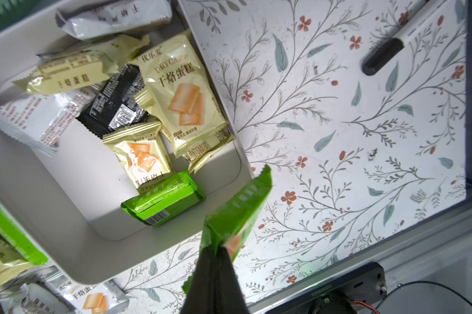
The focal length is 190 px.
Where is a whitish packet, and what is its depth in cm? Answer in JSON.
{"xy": [136, 13], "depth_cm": 13.0}
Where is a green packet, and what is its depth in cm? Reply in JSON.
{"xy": [175, 195], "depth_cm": 19.2}
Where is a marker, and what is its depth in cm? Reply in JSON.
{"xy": [403, 37], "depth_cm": 19.5}
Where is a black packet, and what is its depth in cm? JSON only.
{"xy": [112, 112], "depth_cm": 17.3}
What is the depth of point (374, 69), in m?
0.201
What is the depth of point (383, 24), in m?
0.203
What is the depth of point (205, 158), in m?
0.181
